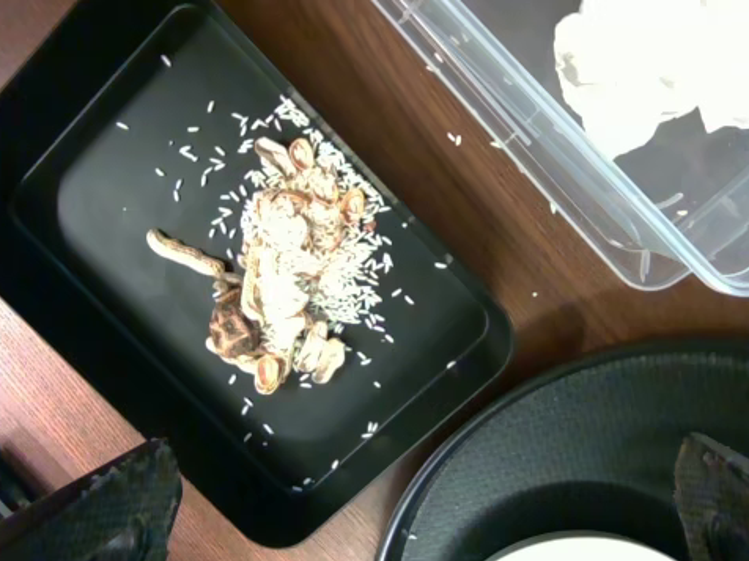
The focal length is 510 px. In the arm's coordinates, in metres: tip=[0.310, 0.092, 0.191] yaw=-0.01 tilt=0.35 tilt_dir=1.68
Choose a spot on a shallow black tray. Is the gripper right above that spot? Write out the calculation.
Shallow black tray: pixel (49, 195)
Spot straight below the gripper: (444, 305)
Error right in the image ~ -0.229 m
Error up in the image ~ 0.060 m
Image right, in the arm's axes = (cos(yaw), sin(yaw)) = (cos(-0.01), sin(-0.01)) = (1.000, -0.010)
Image up, in the arm's axes = (-sin(yaw), cos(yaw)) = (0.010, 1.000)
Move = error right * image right + error up * image up = -0.229 * (1.000, -0.010) + 0.060 * (0.010, 1.000) = (-0.228, 0.062) m
Goal = tip + move = (0.310, 0.092) + (-0.228, 0.062) = (0.082, 0.154) m
Length of the move = sqrt((-0.228)**2 + 0.062**2) = 0.236 m
Lined up (within 0.02 m)? 0.236 >= 0.02, so no
